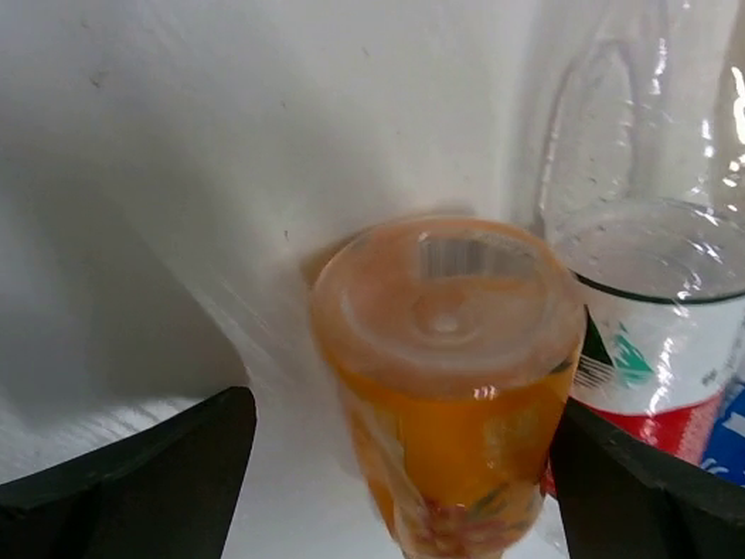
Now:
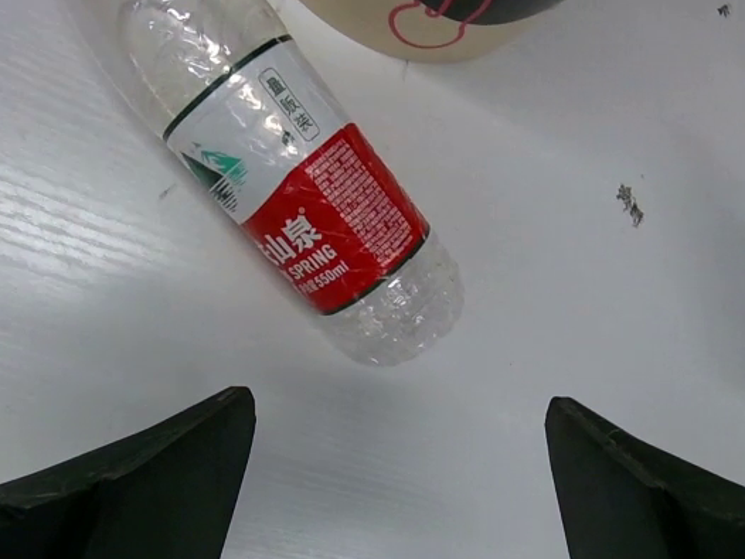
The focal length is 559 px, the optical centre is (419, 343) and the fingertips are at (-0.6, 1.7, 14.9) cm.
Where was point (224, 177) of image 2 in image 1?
[613, 368]
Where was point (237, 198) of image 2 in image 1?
[599, 387]
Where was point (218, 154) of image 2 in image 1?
[634, 351]
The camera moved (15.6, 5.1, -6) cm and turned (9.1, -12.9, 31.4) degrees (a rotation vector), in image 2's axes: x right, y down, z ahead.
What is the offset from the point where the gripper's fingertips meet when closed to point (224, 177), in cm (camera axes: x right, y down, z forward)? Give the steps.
Same point in image 1: (613, 368)
Lens distortion: small
Corrected for the turn = (613, 368) rotated by (-9.1, 12.9, -31.4) degrees = (771, 307)
Disparity in x = 771 - 224 = 547 px
Pixels from centre = 771 - 419 = 352 px
Depth = (focal length * move right - pixels from centre * move ahead) / disparity = (559 * 15.6 - 352 * (-6)) / 547 = (8720.4 - (-2112)) / 547 = 10832.4 / 547 = 19.8 cm
Right of the camera = (x - centre x) * depth / focal length = (224 - 419) * 19.8 / 559 = -6.9 cm
Down from the camera = (y - centre y) * depth / focal length = (177 - 343) * 19.8 / 559 = -5.9 cm
Offset = (right, down, depth) - fingertips = (-6.9, -5.9, 19.8) - (-0.6, 1.7, 14.9) = (-6.3, -7.6, 4.9) cm
Between the fingers? no
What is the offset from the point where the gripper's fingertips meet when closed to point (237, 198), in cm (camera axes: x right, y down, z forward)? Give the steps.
Same point in image 1: (599, 387)
Lens distortion: small
Corrected for the turn = (599, 387) rotated by (-9.1, 12.9, -31.4) degrees = (770, 333)
Disparity in x = 770 - 237 = 533 px
Pixels from centre = 770 - 419 = 351 px
Depth = (focal length * move right - pixels from centre * move ahead) / disparity = (559 * 15.6 - 351 * (-6)) / 533 = (8720.4 - (-2106)) / 533 = 10826.4 / 533 = 20.3 cm
Right of the camera = (x - centre x) * depth / focal length = (237 - 419) * 20.3 / 559 = -6.6 cm
Down from the camera = (y - centre y) * depth / focal length = (198 - 343) * 20.3 / 559 = -5.3 cm
Offset = (right, down, depth) - fingertips = (-6.6, -5.3, 20.3) - (-0.6, 1.7, 14.9) = (-6.0, -7.0, 5.4) cm
Between the fingers? no
